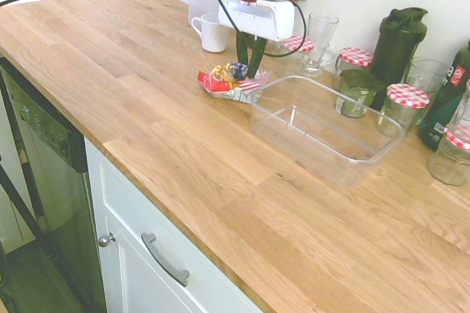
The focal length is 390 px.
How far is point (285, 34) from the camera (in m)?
0.754
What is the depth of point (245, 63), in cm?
88.1
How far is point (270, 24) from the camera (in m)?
0.758
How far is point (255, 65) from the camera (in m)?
0.841
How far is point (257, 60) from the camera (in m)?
0.835
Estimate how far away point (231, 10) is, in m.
0.839
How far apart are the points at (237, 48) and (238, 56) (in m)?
0.018
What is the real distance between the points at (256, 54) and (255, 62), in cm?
1.9
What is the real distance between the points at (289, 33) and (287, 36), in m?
0.007
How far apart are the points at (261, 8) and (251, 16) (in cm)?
3.1
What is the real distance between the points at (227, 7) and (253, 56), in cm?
12.6
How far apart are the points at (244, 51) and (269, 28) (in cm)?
11.2
